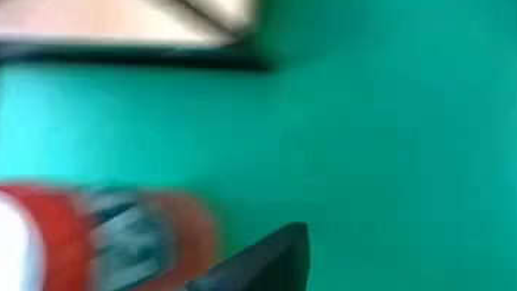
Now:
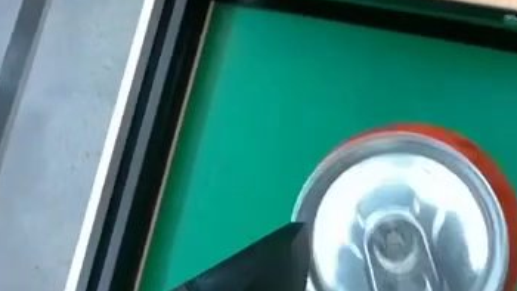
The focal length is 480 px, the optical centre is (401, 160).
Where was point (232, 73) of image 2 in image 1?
[6, 122]
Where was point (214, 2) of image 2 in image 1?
out of view
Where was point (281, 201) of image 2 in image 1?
hidden
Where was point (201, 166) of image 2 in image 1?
out of view
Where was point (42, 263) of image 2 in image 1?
out of view
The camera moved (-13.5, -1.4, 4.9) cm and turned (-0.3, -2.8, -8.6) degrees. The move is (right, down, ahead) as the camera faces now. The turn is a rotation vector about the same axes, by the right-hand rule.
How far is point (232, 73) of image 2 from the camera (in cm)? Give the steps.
In image 1: (6, 122)
Lens distortion: too large to triangulate
Estimated depth ~ 26.0 cm
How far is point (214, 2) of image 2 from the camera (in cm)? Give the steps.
In image 1: out of view, so can't triangulate
Estimated depth ~ 26.4 cm
